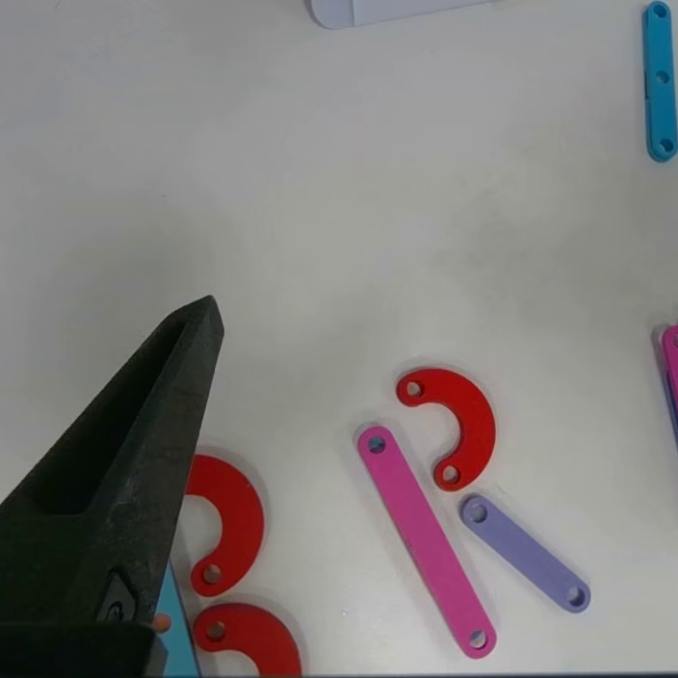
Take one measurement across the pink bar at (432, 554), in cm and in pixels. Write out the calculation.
Actual size ≈ 13.2 cm
Edges: (367, 428), (485, 655)
Size in the image = √((485 - 367)² + (655 - 428)²) = 256 px
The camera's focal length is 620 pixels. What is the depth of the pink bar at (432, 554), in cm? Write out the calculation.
Distance = focal length × actual size / size in the image = 620 × 13.2 / 256 = 32.0 cm
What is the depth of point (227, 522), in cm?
31.0
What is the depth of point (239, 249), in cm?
34.8
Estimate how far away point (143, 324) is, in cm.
33.0
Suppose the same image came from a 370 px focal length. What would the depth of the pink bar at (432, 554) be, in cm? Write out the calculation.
Distance = focal length × actual size / size in the image = 370 × 13.2 / 256 = 19.1 cm
